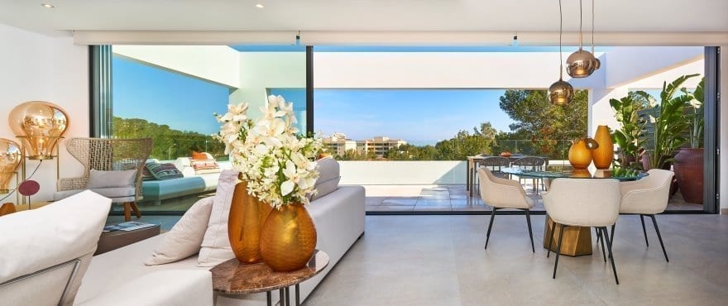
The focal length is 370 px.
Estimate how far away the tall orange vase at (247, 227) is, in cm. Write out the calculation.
Edge pixels: (240, 180), (252, 263)
Real size ≈ 30.8 cm
Size in the image = √((252 − 240)² + (263 − 180)²) = 84 px
Distance = focal length × real size ÷ size in the image = 370 × 30.8 ÷ 84 = 135.7 cm
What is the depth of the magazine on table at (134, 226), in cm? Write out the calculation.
Edge pixels: (102, 231), (159, 224)
Real size ≈ 38.3 cm
Size in the image = √((159 − 102)² + (231 − 224)²) = 57 px
Distance = focal length × real size ÷ size in the image = 370 × 38.3 ÷ 57 = 248.6 cm
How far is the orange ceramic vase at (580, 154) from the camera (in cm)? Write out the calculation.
Edge pixels: (580, 138), (580, 169)
Real size ≈ 28.6 cm
Size in the image = 169 − 138 = 31 px
Distance = focal length × real size ÷ size in the image = 370 × 28.6 ÷ 31 = 341.4 cm
